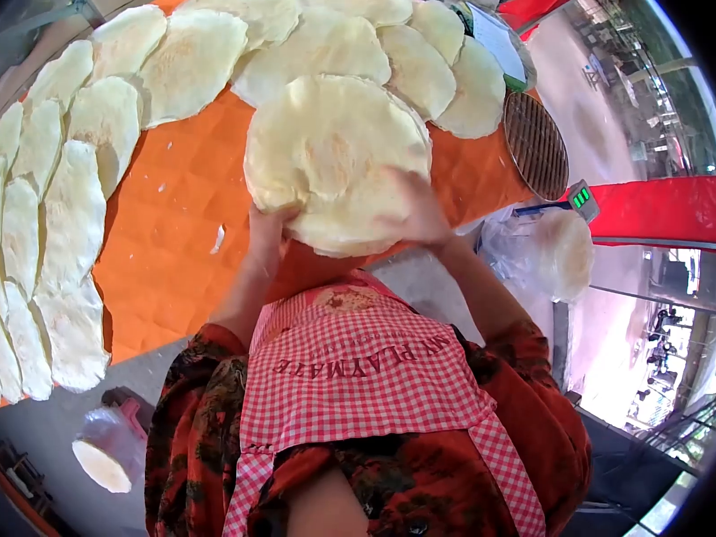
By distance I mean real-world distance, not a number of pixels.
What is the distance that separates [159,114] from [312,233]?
445mm

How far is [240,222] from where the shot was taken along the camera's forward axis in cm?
49.1

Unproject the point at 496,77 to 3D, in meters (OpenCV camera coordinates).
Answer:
(0.470, -0.618, 0.654)

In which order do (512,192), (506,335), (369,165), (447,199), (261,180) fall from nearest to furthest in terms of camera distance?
1. (506,335)
2. (261,180)
3. (369,165)
4. (447,199)
5. (512,192)

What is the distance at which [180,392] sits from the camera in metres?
0.253

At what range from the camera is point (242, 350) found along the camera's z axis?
35.4 cm

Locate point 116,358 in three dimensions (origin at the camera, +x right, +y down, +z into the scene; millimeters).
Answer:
(-550, 211, 424)

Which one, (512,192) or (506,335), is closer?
(506,335)

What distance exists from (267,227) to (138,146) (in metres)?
0.375

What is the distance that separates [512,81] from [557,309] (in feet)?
6.703

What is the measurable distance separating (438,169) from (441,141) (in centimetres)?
8.1

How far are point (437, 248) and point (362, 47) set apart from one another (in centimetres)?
54.4

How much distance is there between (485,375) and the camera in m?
0.236

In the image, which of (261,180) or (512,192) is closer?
(261,180)

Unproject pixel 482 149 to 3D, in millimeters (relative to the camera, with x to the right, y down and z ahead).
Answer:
(358, -332, 667)

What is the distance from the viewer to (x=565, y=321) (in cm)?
187.9

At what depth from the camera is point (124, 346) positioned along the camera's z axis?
42.7 cm

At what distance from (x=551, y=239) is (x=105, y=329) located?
5.062 ft

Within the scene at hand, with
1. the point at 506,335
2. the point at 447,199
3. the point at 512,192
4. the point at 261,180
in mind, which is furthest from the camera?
the point at 512,192

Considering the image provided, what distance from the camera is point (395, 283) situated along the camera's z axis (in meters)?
1.451

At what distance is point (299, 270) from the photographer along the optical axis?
19.99 inches

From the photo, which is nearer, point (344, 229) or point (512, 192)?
point (344, 229)

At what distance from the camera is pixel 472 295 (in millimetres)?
416
